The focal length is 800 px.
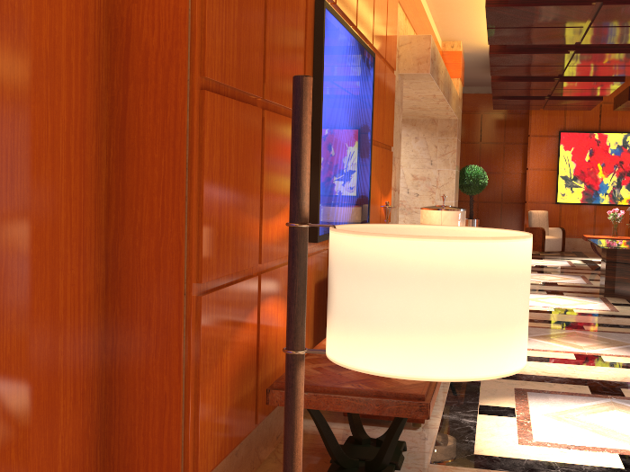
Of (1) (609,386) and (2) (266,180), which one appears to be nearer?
(2) (266,180)

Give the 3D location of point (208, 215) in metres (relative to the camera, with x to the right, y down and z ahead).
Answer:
(-0.42, -0.08, 3.16)

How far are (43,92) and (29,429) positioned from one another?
112 cm

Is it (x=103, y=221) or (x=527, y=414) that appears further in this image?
(x=527, y=414)

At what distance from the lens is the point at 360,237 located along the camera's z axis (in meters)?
1.09

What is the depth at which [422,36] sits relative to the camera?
8874 millimetres

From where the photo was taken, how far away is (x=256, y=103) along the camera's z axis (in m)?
3.78

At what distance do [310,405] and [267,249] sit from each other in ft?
2.87

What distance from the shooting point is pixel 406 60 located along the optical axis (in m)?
8.93

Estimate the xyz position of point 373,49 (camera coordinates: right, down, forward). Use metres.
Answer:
(0.51, -1.64, 7.03)

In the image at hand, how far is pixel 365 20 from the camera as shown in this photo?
648cm

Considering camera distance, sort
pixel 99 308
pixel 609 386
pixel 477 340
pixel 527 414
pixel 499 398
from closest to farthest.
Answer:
pixel 477 340, pixel 99 308, pixel 527 414, pixel 499 398, pixel 609 386

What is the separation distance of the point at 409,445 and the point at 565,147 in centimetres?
1565

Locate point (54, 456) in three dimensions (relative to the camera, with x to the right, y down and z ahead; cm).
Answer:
(-92, 78, 282)

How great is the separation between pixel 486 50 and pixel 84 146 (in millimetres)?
13914

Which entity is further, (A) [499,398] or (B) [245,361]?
(A) [499,398]

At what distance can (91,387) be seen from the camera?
10.0ft

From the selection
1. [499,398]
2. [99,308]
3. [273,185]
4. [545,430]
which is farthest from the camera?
[499,398]

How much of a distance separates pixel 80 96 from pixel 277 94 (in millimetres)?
1349

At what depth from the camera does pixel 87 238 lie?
2987mm

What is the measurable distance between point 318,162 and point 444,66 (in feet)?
21.7

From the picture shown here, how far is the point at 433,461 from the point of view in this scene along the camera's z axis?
170 inches

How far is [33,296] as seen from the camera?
266 centimetres
